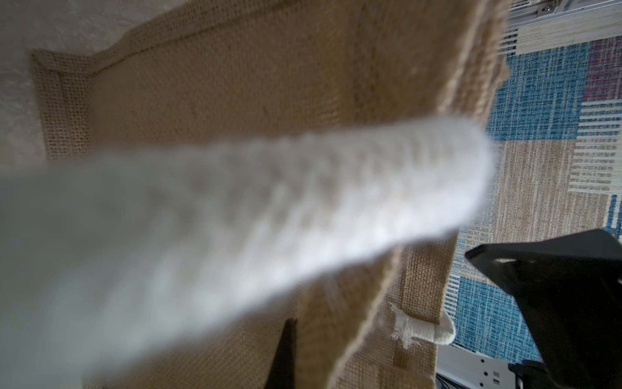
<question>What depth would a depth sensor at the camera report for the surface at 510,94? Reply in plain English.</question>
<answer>Estimated at 58.2 cm.</answer>
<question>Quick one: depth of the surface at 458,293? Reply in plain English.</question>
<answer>That's 68.4 cm.</answer>
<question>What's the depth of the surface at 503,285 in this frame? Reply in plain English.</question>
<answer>It's about 15.7 cm away.</answer>
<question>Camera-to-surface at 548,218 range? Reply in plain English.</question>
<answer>It's roughly 55.8 cm from the lens.</answer>
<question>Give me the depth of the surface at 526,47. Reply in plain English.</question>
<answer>Around 55.4 cm.</answer>
